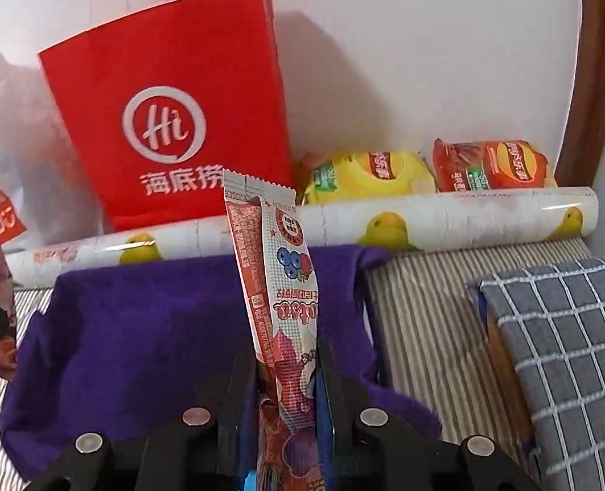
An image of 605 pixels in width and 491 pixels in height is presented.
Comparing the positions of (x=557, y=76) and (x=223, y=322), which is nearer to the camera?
(x=223, y=322)

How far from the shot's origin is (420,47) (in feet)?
1.243

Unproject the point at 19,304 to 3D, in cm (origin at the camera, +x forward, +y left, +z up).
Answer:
(35.3, 38.0, -7.5)

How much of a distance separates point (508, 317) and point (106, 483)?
0.290 metres

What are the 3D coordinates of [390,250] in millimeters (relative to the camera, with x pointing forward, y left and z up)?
(337, -86, -4)

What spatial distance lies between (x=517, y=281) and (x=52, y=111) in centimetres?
54.8

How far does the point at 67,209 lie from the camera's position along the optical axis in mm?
357

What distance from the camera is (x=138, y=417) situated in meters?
0.246

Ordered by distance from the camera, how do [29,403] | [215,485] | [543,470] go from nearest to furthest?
1. [215,485]
2. [543,470]
3. [29,403]

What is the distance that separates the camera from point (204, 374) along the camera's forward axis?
0.277 meters

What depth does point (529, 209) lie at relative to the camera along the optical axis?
32.9 centimetres

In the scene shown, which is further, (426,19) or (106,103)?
(426,19)

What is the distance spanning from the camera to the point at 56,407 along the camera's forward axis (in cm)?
24.5

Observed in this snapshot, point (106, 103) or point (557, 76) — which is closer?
point (106, 103)

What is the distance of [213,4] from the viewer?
233 millimetres

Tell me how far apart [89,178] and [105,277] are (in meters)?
0.115

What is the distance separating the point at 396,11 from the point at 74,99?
376 mm

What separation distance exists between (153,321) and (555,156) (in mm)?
650

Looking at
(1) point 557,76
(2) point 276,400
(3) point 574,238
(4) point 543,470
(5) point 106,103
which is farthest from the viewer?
(1) point 557,76

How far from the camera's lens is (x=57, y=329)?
0.289 m

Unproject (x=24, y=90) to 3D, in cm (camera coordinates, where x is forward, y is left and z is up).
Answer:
(28.3, 32.1, 18.8)

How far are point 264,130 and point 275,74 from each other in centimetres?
5.5

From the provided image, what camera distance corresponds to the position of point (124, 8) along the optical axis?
0.316 meters
